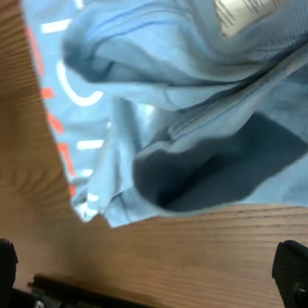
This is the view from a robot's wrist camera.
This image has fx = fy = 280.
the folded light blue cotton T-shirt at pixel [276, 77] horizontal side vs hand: Right
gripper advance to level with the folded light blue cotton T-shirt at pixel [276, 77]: 54 mm
